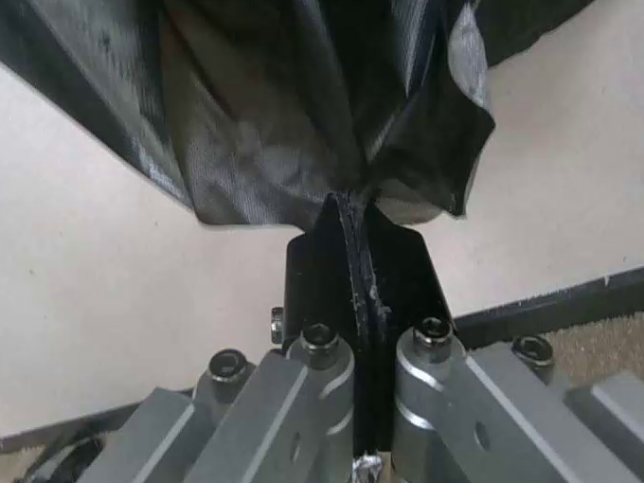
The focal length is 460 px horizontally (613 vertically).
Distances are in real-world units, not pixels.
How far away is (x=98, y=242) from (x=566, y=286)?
534 millimetres

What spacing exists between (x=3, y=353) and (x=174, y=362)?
0.308 m

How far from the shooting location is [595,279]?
0.503 m

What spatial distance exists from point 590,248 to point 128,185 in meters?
0.471

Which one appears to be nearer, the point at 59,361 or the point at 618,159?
the point at 618,159

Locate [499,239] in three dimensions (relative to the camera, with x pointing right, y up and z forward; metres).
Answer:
(0.180, 0.002, 0.472)

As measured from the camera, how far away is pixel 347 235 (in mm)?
134

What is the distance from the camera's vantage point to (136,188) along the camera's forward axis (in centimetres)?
45.5

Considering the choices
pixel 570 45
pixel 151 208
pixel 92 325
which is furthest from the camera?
pixel 92 325

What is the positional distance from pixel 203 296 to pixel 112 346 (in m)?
0.218

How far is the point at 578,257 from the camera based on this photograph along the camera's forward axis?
0.482 metres

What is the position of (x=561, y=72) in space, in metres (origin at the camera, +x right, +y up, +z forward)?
(0.178, 0.095, 0.342)

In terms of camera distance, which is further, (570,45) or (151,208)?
(151,208)

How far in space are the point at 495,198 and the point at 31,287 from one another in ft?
1.927

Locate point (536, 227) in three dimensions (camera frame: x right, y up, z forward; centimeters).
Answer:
(21.1, 1.0, 45.7)

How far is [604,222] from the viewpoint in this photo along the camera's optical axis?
0.443m

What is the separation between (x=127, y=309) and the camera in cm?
61.7

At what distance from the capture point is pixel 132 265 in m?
0.548

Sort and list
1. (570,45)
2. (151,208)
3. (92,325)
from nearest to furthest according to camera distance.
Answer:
1. (570,45)
2. (151,208)
3. (92,325)

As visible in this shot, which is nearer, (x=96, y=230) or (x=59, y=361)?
(x=96, y=230)

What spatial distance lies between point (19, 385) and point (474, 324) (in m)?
0.816

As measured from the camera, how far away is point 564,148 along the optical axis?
0.389 metres

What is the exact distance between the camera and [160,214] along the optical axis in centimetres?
48.1
